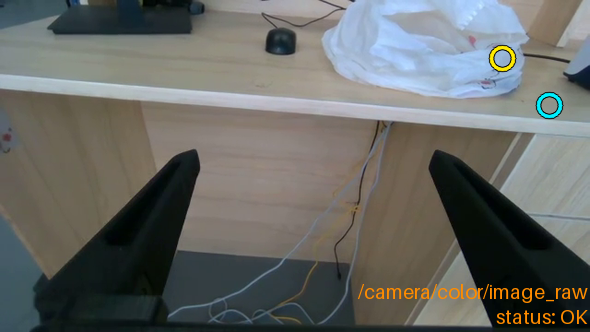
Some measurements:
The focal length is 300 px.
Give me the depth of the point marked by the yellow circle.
39.4 centimeters
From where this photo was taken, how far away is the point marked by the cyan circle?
39.0 centimeters
